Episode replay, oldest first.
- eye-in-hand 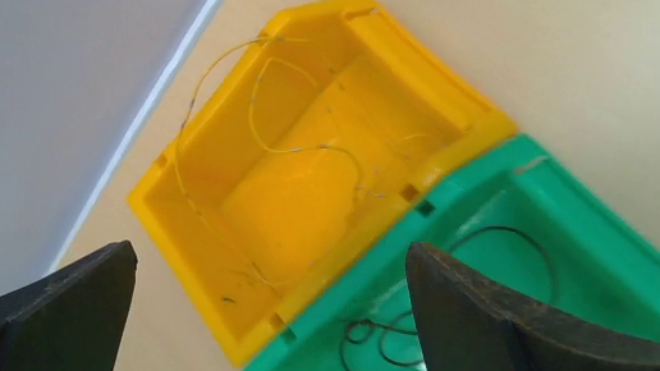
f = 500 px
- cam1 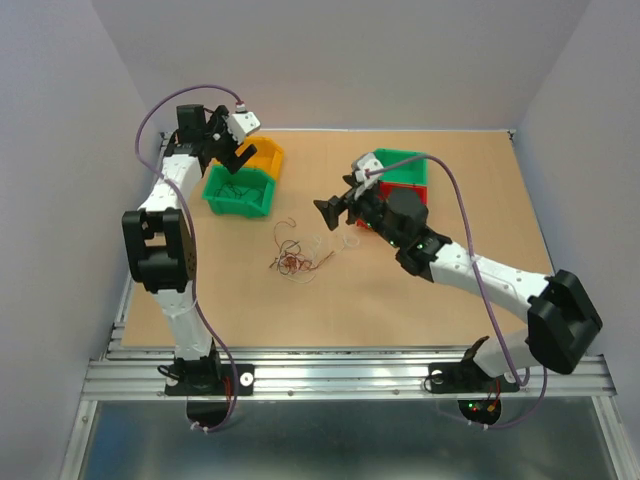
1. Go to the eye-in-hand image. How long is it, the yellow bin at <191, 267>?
It comes to about 17.8 centimetres.
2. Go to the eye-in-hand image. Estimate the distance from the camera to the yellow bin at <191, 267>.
Roughly 26.8 centimetres from the viewpoint.
